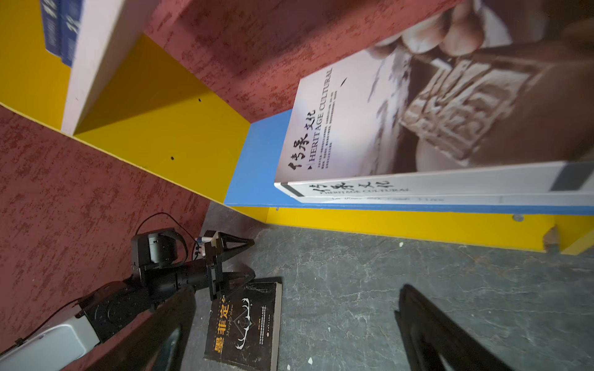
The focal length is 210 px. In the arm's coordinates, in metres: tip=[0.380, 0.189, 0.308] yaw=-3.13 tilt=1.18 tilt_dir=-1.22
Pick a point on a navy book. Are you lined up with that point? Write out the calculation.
Navy book: pixel (50, 22)
Where the gripper would land if lowered straight down: (368, 313)
Offset right in the image ≈ -0.082 m
Offset up in the image ≈ 0.130 m
Image right, in the arm's axes = (cos(yaw), sin(yaw)) = (cos(-3.13), sin(-3.13)) = (-1.000, -0.012)
Image up, in the arm's axes = (-sin(yaw), cos(yaw)) = (0.012, -1.000)
Move = offset right · image right + offset up · image up = -0.082 · (-1.000, -0.012) + 0.130 · (0.012, -1.000) = (0.084, -0.129) m
Target = tip + move = (0.380, 0.189) + (0.084, -0.129) = (0.464, 0.060) m
Length of the move = √(0.084² + (-0.129)²) = 0.154 m
Lined up (within 0.02 m)? 0.154 ≥ 0.02, so no
